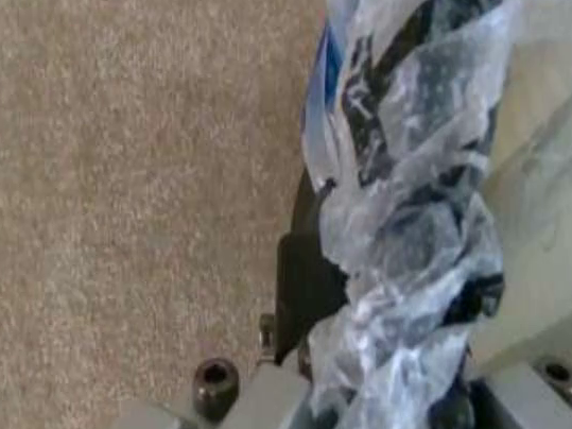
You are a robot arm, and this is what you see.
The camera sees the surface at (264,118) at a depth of 305 mm.
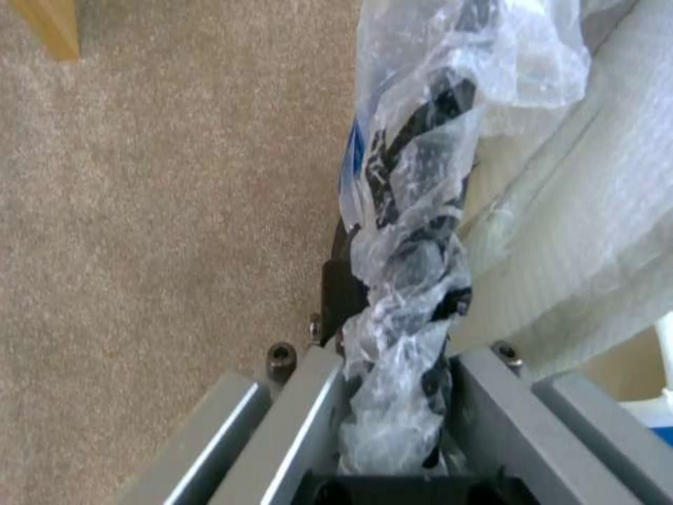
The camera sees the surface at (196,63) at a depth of 339 mm.
